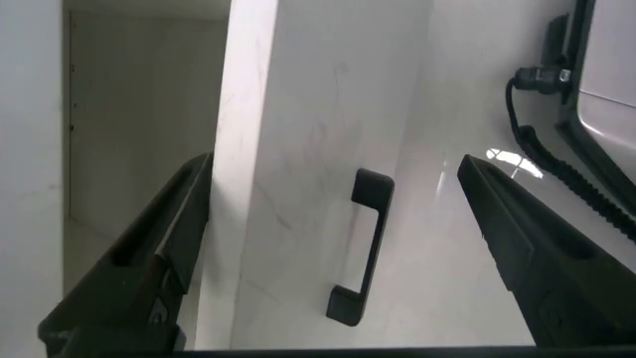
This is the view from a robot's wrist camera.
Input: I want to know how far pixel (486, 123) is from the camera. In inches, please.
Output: 21 inches
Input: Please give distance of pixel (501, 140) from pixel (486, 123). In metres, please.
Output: 0.04 metres
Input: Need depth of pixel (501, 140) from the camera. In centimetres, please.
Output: 52 centimetres
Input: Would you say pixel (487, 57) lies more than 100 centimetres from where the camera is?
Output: no
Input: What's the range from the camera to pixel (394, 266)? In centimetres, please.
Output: 61 centimetres
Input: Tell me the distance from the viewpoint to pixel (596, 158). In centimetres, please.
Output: 33 centimetres
